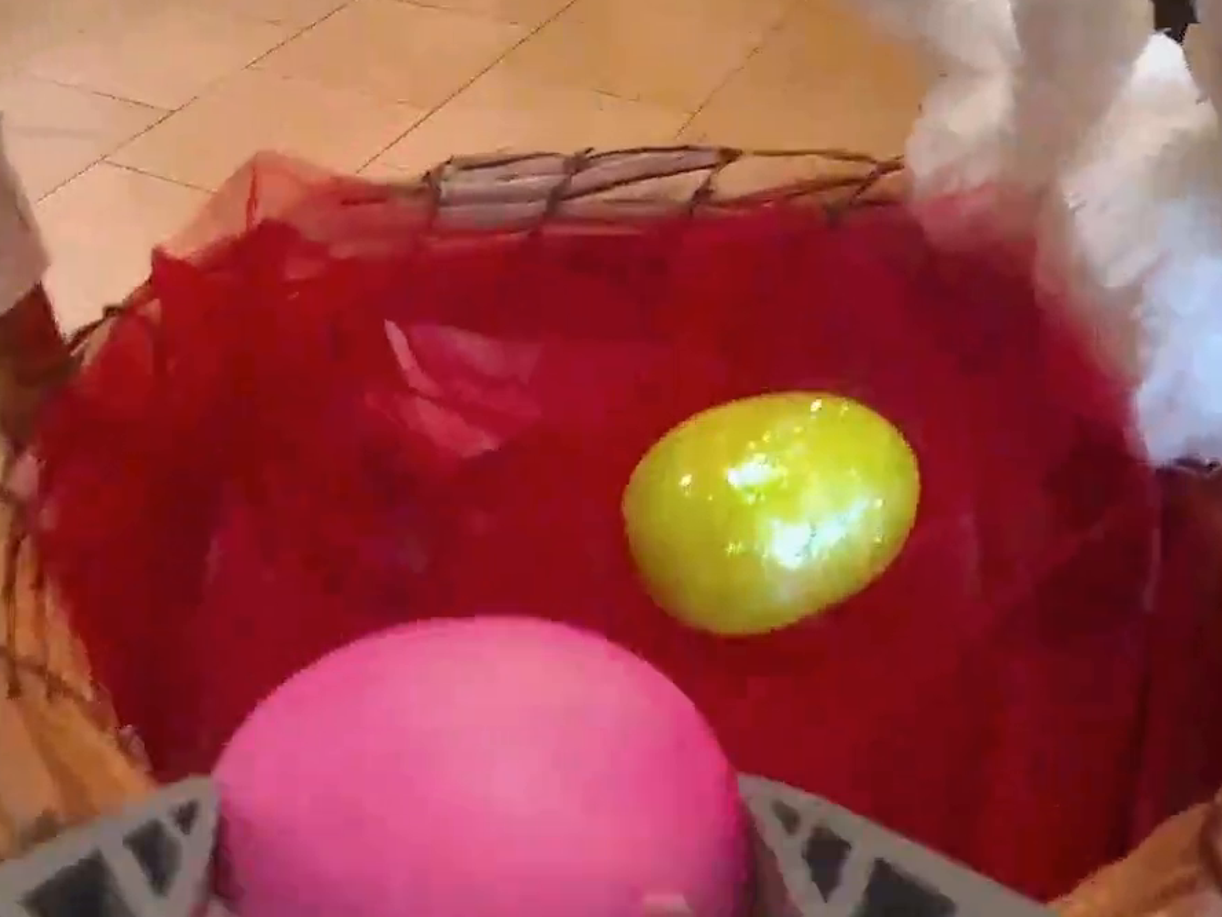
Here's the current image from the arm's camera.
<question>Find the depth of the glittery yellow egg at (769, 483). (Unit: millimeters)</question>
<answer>Depth: 191 mm.</answer>
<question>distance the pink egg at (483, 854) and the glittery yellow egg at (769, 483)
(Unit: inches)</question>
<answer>Somewhere around 3.8 in.</answer>
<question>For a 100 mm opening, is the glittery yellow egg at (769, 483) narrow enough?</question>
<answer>Yes</answer>
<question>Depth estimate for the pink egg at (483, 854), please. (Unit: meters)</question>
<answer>That's 0.110 m.</answer>
